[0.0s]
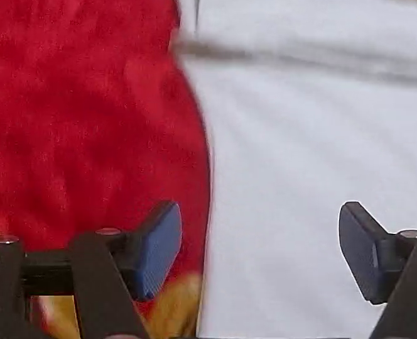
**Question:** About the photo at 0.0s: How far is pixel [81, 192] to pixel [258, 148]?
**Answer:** 12.8 centimetres

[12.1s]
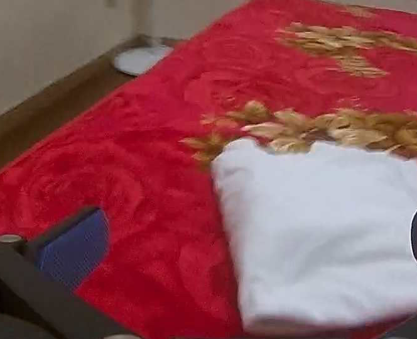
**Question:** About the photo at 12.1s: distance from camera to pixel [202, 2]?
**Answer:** 220.1 centimetres

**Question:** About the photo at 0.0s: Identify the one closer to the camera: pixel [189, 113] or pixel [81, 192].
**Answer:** pixel [81, 192]

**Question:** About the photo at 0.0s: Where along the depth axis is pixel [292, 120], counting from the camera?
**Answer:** 35.6 centimetres

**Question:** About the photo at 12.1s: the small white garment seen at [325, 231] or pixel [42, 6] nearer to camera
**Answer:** the small white garment seen at [325, 231]

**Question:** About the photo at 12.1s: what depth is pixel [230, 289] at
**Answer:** 41.9 centimetres

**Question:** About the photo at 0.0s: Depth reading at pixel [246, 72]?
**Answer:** 38.6 centimetres

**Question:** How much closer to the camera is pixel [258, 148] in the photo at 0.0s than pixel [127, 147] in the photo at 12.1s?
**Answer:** 29.7 centimetres

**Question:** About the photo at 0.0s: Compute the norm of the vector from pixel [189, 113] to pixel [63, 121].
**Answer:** 9.4 centimetres

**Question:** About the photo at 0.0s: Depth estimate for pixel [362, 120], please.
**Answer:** 37.0 centimetres

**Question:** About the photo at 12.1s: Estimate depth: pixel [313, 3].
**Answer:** 154.2 centimetres

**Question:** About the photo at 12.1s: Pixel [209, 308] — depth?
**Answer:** 39.9 centimetres

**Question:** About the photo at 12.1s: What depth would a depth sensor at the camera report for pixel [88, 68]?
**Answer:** 204.1 centimetres

